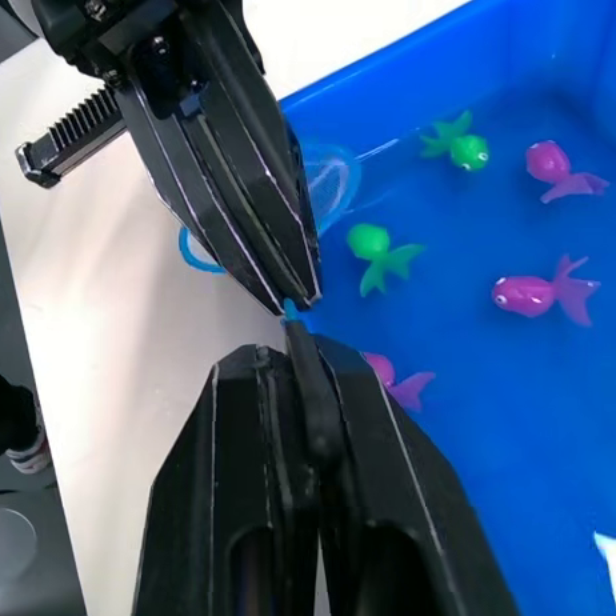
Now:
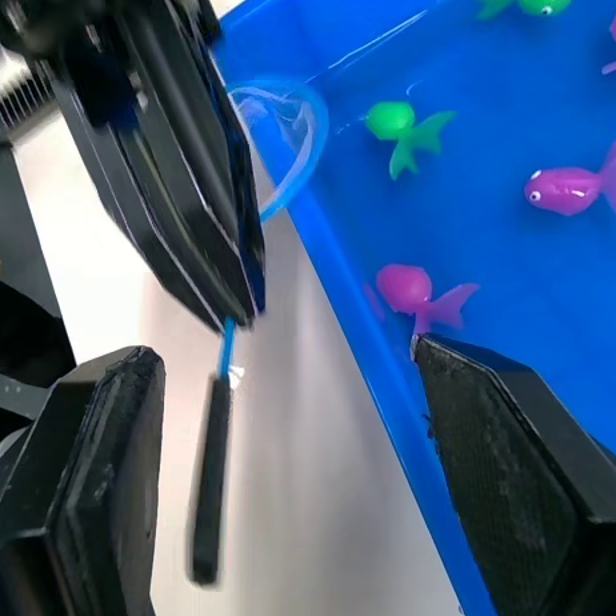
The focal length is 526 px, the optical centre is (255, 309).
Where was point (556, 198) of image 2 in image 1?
[519, 301]
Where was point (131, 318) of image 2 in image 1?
[111, 388]
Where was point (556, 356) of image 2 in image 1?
[519, 445]
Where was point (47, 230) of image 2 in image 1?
[31, 296]
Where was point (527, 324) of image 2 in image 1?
[493, 414]
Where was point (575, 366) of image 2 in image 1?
[536, 454]
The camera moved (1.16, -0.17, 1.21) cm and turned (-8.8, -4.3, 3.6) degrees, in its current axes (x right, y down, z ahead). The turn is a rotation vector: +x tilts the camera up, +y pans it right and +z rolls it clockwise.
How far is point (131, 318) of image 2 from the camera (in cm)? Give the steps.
Match in image 1: (111, 388)
Lens distortion: small
Corrected for the turn = (111, 388) rotated by (8.8, 4.3, -3.6) degrees = (157, 313)
Parallax in x = 157 - 131 = 26 px
Pixels from centre = 157 - 255 = -98 px
Depth = (focal length * move right - pixels from centre * move ahead) / parallax = (526 * 1.16 - (-98) * 1.21) / 26 = (610.16 - (-118.58)) / 26 = 728.74 / 26 = 28.0 cm
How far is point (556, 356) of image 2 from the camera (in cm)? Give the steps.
Match in image 1: (519, 445)
Lens distortion: small
Corrected for the turn = (519, 445) rotated by (8.8, 4.3, -3.6) degrees = (569, 347)
Parallax in x = 569 - 556 = 13 px
Pixels from centre = 569 - 255 = 314 px
Depth = (focal length * move right - pixels from centre * move ahead) / parallax = (526 * 1.16 - 314 * 1.21) / 13 = (610.16 - 379.94) / 13 = 230.22 / 13 = 17.7 cm
